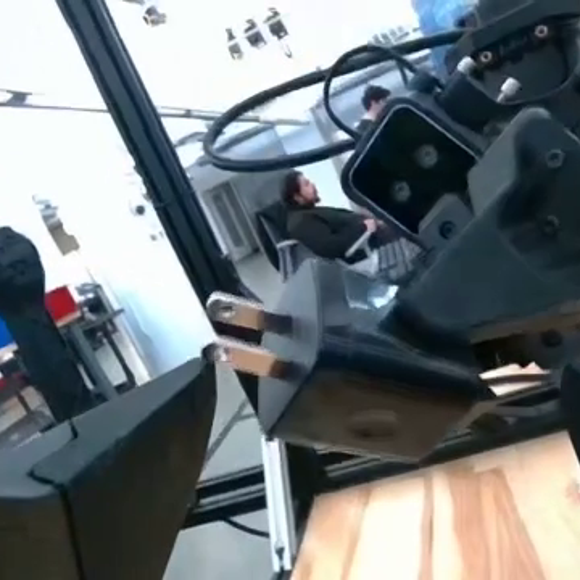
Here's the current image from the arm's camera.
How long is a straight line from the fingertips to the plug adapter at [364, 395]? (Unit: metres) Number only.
0.01
